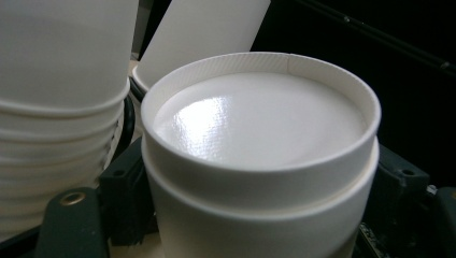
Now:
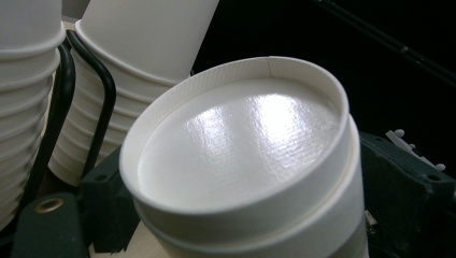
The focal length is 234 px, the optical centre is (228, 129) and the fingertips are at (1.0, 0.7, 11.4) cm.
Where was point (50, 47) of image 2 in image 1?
[119, 101]
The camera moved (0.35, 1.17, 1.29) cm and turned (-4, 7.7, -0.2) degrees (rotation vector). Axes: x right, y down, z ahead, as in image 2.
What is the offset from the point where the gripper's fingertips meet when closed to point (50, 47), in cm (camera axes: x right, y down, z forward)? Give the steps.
Same point in image 1: (119, 101)
Lens distortion: small
Without the rotation = (119, 101) rotated by (4, -7.7, 0.2) degrees = (76, 81)
Disparity in y = 81 − 47 = 34 px
Pixels from centre = 81 − 129 = -48 px
Depth = (focal length × move down − pixels from centre × move ahead) / disparity = (234 × 1.17 − (-48) × 1.29) / 34 = (273.78 − (-61.92)) / 34 = 335.7 / 34 = 9.9 cm
Right of the camera = (x − centre x) × depth / focal length = (50 − 228) × 9.9 / 234 = -7.5 cm
Down from the camera = (y − centre y) × depth / focal length = (47 − 129) × 9.9 / 234 = -3.5 cm
From the fingertips = (right, down, depth) − fingertips = (-7.5, -3.5, 9.9) − (1.0, 0.7, 11.4) = (-8.5, -4.2, -1.5) cm
Between the fingers? no
